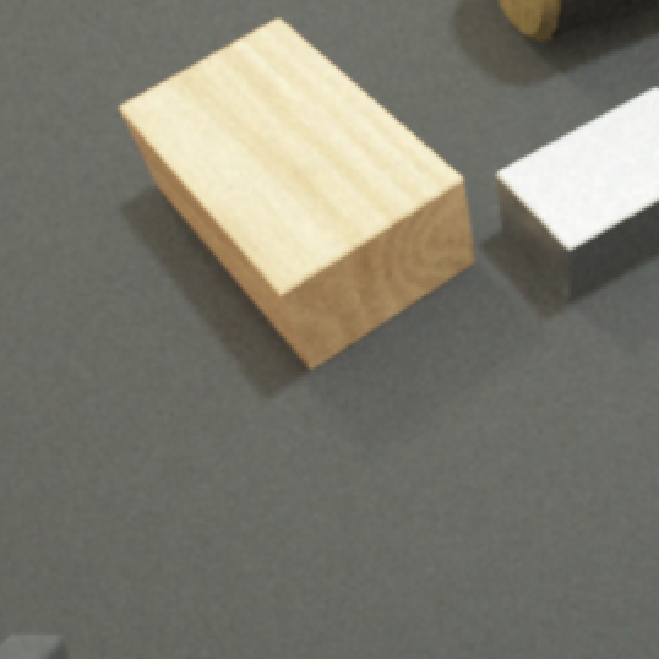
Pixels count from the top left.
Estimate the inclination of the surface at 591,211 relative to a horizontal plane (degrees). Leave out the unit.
0
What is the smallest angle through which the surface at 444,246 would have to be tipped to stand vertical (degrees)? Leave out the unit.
0
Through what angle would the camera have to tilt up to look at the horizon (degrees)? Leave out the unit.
51
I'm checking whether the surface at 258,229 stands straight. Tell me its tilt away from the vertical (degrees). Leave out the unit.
90
